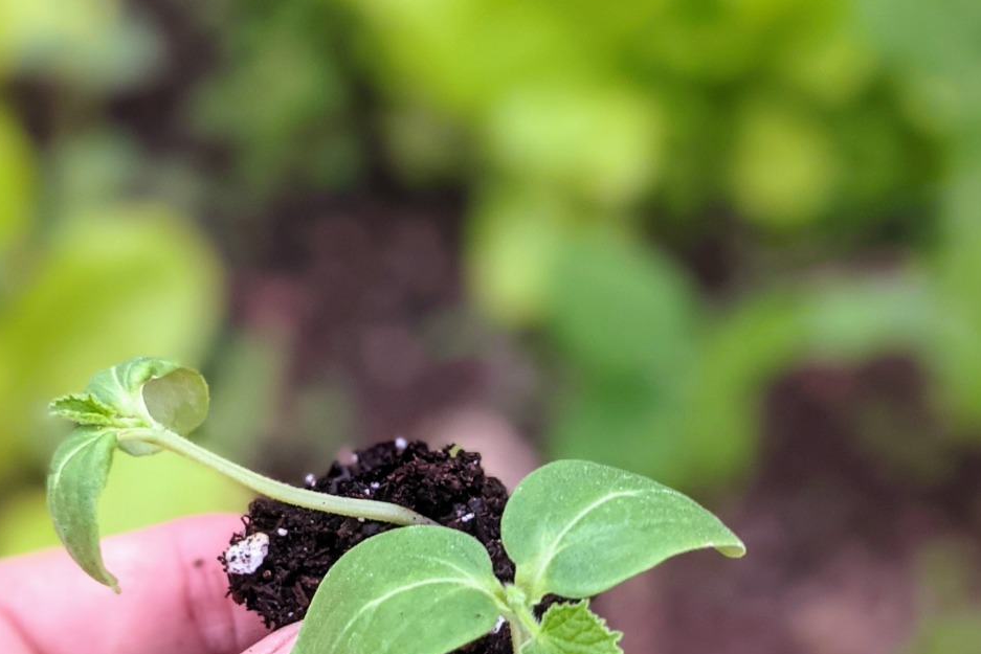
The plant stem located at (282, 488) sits 28.5 cm from the camera.
